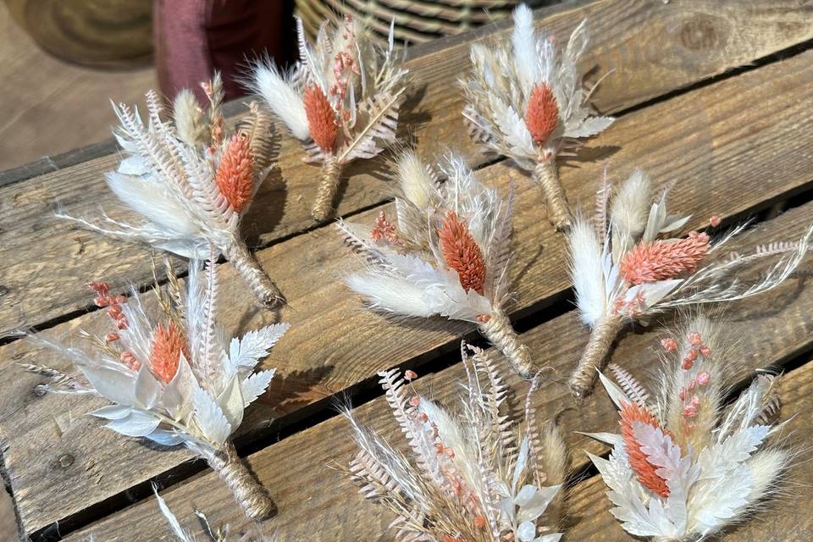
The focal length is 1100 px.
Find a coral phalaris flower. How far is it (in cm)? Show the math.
Pixel: (636, 451)
Edges: (627, 403), (655, 493)
Apparent size = √((655 - 627)² + (493 - 403)²) = 94 px
True size ≈ 3.6 cm
Depth = focal length · true size / apparent size = 1100 · 3.6 / 94 = 42.1 cm
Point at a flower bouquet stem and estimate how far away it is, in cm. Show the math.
Pixel: (594, 355)
Edges: (575, 396), (614, 315)
Apparent size = √((614 - 575)² + (396 - 315)²) = 90 px
True size ≈ 3.8 cm
Depth = focal length · true size / apparent size = 1100 · 3.8 / 90 = 46.4 cm
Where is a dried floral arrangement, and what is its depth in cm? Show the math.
Pixel: (173, 376)
Edges: (91, 287), (274, 508)
Apparent size = √((274 - 91)² + (508 - 287)²) = 287 px
True size ≈ 11.4 cm
Depth = focal length · true size / apparent size = 1100 · 11.4 / 287 = 43.7 cm
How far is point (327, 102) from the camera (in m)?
0.497
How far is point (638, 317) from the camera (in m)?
0.469
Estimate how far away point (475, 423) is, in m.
0.436
